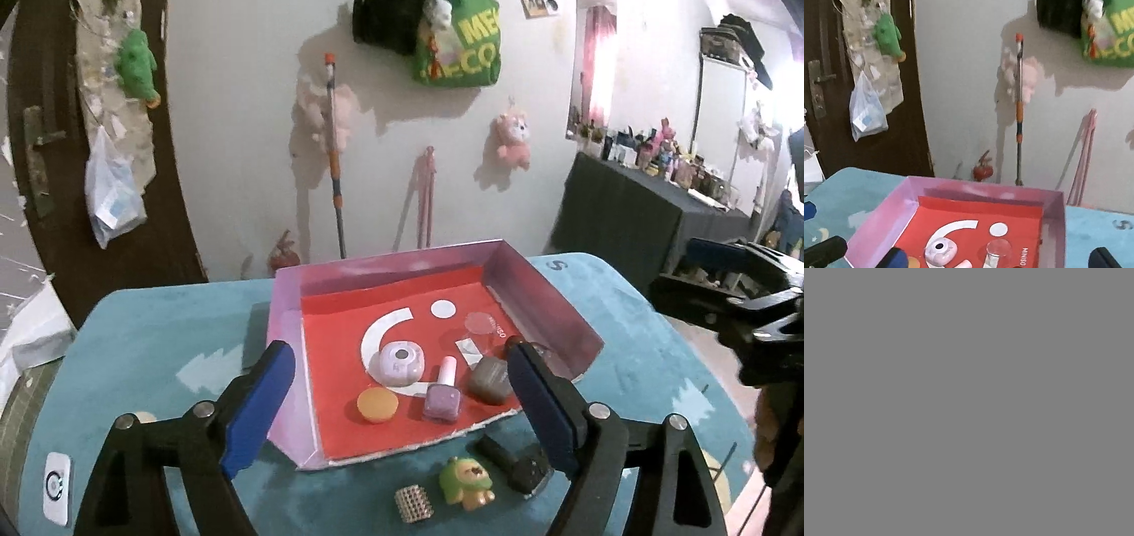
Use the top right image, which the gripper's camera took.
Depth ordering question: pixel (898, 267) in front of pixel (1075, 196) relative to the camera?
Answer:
yes
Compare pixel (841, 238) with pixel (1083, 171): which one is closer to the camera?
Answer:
pixel (841, 238)
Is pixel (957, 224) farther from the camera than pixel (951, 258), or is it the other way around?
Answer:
pixel (957, 224)
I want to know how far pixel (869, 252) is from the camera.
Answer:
30.6 centimetres
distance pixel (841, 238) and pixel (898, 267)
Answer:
8.2 centimetres
